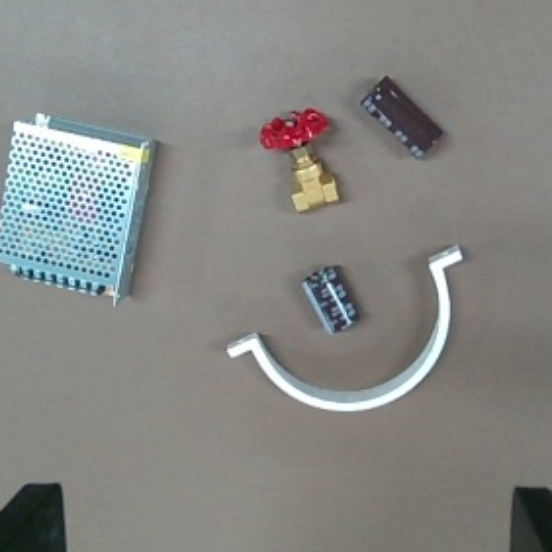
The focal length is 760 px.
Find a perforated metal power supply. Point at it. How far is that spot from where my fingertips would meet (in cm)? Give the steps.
Where the fingertips would meet: at (287, 528), depth ≈ 16.4 cm
Perforated metal power supply: at (79, 179), depth ≈ 57.1 cm
Forward = object depth - fingertip depth = 57.1 - 16.4 = 40.7 cm
Right of the fingertips ≈ -18.2 cm
Down from the fingertips ≈ -10.9 cm
Straight-line distance = √(forward² + right² + down²) = √(40.7² + (-18.2)² + (-10.9)²) = 45.9 cm
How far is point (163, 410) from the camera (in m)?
0.63
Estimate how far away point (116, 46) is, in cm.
58.8
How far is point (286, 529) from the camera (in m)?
0.65
